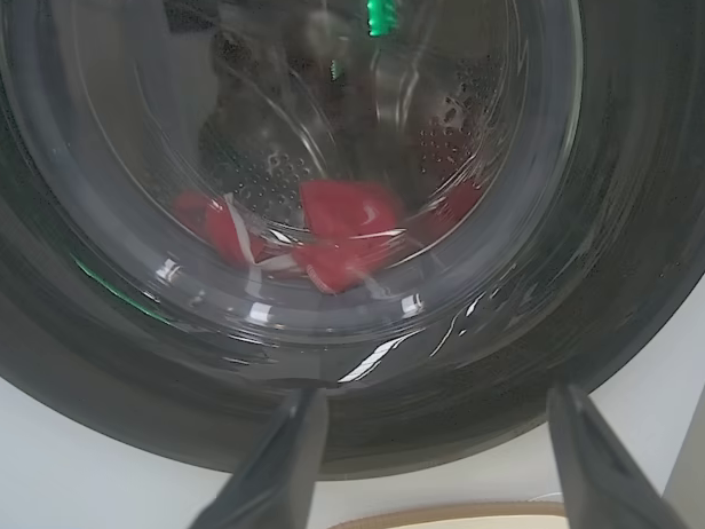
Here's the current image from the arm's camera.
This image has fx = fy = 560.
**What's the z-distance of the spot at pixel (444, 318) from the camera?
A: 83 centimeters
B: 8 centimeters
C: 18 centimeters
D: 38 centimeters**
D

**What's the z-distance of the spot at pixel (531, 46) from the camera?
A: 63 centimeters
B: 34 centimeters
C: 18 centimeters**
B

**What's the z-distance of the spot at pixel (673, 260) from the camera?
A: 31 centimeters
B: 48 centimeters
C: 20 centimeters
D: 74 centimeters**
A

